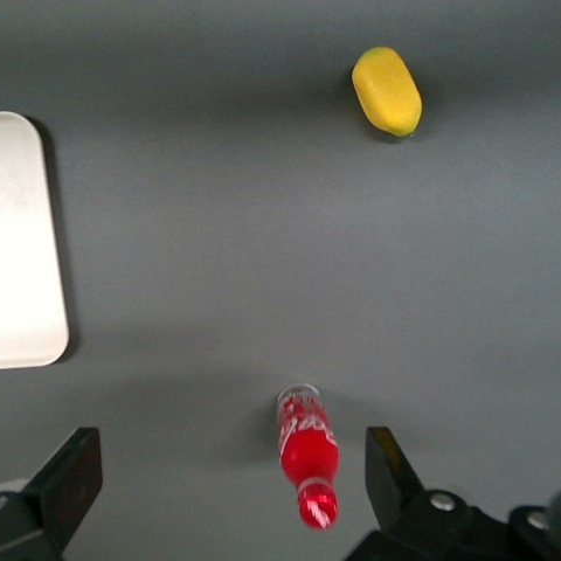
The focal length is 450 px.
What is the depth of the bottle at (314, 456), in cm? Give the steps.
Actual size ~ 4.8 cm
Opposite edges: (280, 458), (338, 455)
Apparent size = sqrt((338 - 280)**2 + (458 - 455)**2) = 58 px
Depth = focal length * actual size / apparent size = 450 * 4.8 / 58 = 37.2 cm
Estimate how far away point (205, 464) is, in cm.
51.0
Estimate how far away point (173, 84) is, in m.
0.45
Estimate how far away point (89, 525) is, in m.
0.52
